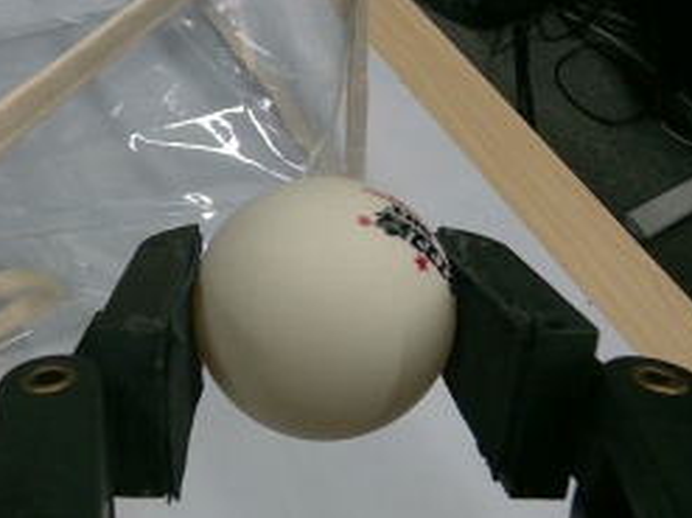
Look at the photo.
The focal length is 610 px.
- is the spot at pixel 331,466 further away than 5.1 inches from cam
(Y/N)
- Y
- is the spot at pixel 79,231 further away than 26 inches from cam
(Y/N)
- N
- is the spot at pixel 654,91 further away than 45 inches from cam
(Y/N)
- Y
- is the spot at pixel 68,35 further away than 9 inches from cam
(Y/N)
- Y
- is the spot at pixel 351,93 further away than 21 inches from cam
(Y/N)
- N
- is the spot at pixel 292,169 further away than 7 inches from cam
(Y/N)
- Y
